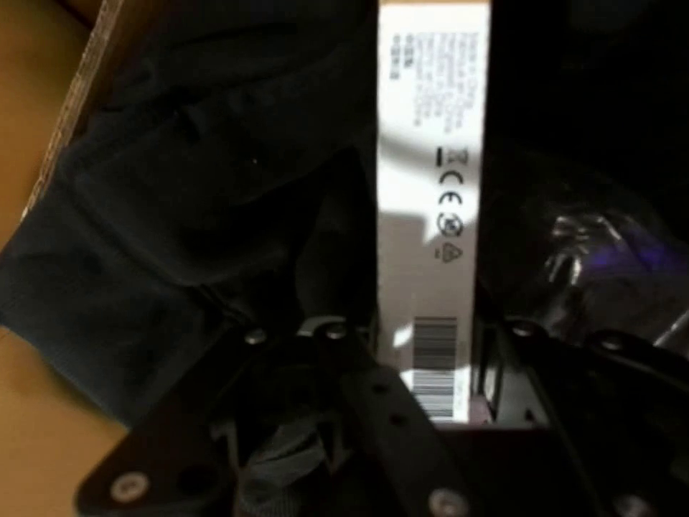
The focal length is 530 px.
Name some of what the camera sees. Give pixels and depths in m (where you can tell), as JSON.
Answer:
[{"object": "brown book", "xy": [434, 129], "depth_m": 0.123}, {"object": "black cloth", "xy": [204, 179]}]

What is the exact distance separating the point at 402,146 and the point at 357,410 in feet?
0.208

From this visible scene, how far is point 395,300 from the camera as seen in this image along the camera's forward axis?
138 millimetres

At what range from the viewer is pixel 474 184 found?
0.126m

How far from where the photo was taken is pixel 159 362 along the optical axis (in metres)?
0.188

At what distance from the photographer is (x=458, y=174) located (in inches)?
4.95

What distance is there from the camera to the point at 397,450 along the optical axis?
8.1cm

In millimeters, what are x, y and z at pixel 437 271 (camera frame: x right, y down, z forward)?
(23, 3, 135)

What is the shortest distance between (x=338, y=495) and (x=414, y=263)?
0.066 metres

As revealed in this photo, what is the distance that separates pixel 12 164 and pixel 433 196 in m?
0.276

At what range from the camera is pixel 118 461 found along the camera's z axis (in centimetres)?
8.4

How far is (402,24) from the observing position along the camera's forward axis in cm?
11.5

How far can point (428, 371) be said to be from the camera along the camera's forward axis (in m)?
0.144

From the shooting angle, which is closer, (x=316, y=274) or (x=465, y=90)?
(x=465, y=90)

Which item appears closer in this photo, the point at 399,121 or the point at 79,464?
the point at 399,121

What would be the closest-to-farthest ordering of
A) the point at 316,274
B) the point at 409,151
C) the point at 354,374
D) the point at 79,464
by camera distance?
the point at 354,374 → the point at 409,151 → the point at 316,274 → the point at 79,464

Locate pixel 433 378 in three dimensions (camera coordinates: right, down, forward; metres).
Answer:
(0.024, 0.033, 0.144)
